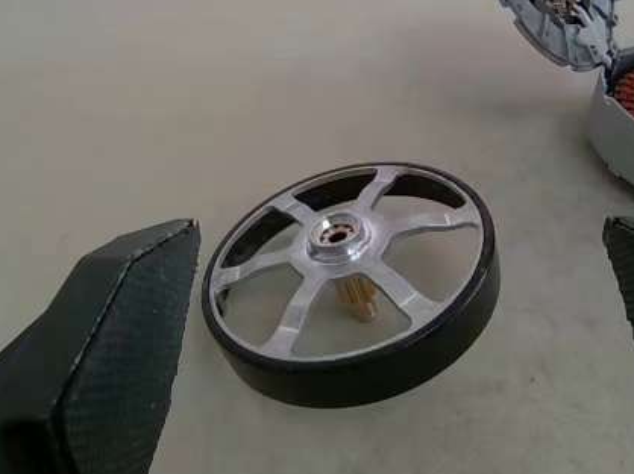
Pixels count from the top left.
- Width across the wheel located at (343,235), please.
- Approx. 7 cm.
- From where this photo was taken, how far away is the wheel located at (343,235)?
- Approx. 15 cm.
